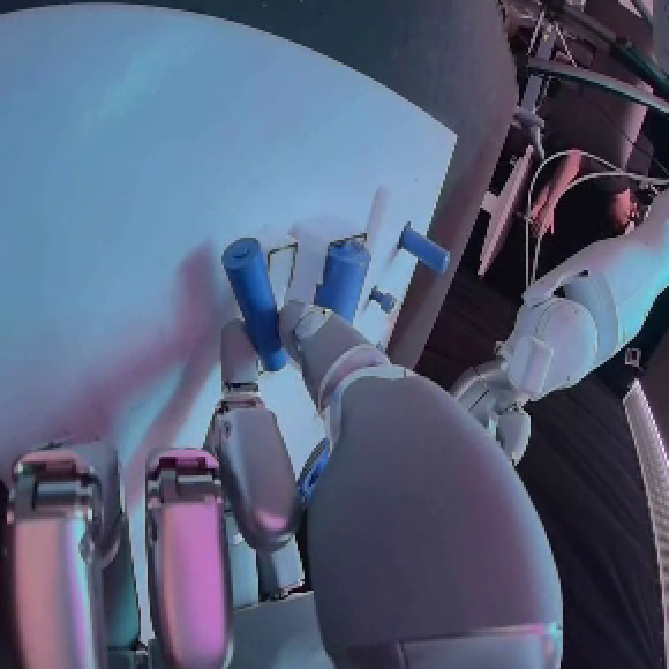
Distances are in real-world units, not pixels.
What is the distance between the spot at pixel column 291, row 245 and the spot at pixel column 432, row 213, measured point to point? About 9.7 in.
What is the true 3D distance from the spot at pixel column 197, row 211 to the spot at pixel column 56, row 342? About 2.2 in.
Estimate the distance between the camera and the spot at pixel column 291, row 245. About 5.2 in.
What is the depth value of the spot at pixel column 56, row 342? About 2.7 in.
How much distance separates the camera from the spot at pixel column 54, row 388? About 2.8 in.
